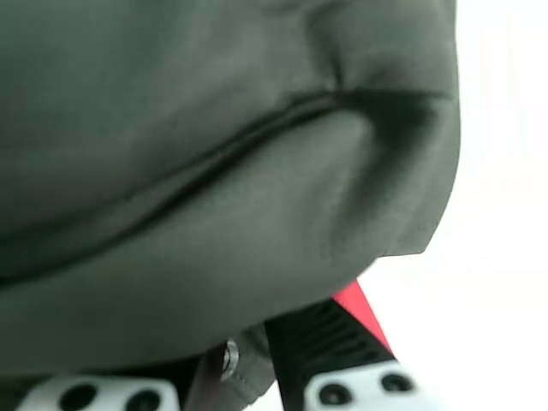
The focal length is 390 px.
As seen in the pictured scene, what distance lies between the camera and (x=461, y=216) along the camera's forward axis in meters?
0.123

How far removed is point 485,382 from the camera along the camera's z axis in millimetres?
159

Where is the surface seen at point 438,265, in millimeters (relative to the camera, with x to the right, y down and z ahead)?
(56, 20, 131)

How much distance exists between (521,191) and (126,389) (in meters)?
0.121

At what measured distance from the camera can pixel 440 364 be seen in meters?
0.152

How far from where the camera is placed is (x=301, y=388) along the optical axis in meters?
0.074

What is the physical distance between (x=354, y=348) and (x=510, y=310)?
3.57 inches

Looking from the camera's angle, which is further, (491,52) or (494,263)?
(494,263)

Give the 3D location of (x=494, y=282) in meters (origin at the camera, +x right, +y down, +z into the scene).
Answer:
(0.077, 0.027, 0.136)

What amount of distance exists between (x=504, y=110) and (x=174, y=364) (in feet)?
0.356

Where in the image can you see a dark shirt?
[213, 172]

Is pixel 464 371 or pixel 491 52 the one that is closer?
pixel 491 52

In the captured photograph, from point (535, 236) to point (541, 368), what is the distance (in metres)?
0.067

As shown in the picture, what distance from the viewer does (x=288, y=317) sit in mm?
97

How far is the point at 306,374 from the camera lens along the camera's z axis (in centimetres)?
7.8

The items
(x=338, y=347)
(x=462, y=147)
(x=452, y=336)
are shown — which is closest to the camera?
(x=338, y=347)

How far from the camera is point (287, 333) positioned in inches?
3.59

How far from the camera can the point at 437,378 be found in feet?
0.511
